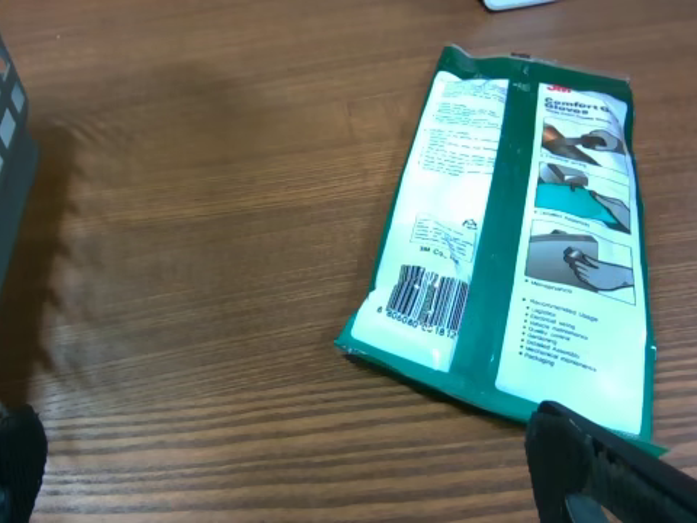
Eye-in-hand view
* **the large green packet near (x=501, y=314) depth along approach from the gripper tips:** 12 cm
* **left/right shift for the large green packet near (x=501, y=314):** 10 cm right
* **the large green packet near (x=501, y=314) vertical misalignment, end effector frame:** 5 cm down
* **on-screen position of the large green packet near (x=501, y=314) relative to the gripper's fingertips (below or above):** above
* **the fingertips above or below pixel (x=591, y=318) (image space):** below
